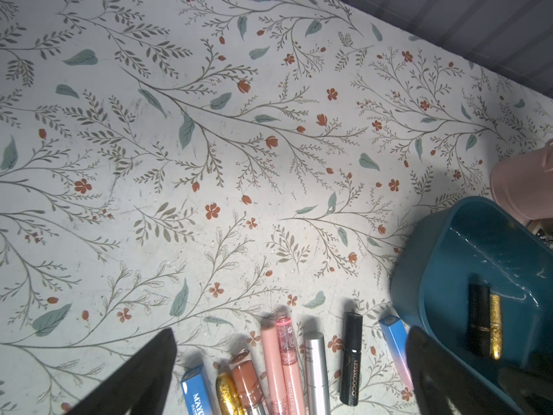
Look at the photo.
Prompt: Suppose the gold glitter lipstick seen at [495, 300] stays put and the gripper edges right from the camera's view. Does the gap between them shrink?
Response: yes

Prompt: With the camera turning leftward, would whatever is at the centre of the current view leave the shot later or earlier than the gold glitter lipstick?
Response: later

